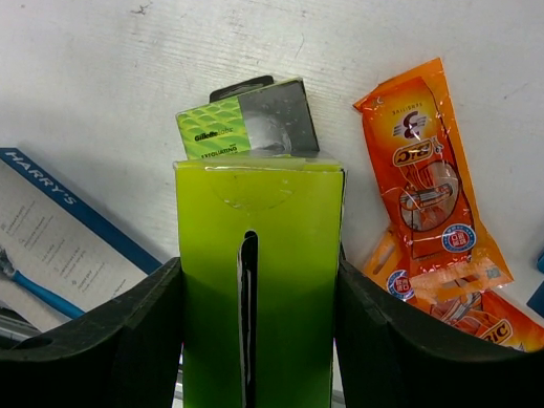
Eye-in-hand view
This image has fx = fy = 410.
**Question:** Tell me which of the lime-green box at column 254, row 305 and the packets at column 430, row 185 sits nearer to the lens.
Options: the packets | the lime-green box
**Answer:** the lime-green box

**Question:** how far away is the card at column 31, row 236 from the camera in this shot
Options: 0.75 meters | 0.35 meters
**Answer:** 0.35 meters

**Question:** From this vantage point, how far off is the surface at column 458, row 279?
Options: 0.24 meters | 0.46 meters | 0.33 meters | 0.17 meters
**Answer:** 0.33 meters

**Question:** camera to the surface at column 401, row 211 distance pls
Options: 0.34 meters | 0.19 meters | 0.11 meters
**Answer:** 0.34 meters

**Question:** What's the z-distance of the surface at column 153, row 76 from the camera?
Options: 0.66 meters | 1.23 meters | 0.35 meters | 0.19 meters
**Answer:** 0.35 meters

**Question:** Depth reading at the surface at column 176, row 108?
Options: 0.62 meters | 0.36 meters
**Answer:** 0.36 meters

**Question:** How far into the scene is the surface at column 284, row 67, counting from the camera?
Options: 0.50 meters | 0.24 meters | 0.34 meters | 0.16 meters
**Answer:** 0.34 meters

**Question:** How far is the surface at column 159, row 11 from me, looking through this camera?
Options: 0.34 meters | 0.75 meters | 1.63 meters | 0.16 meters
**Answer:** 0.34 meters

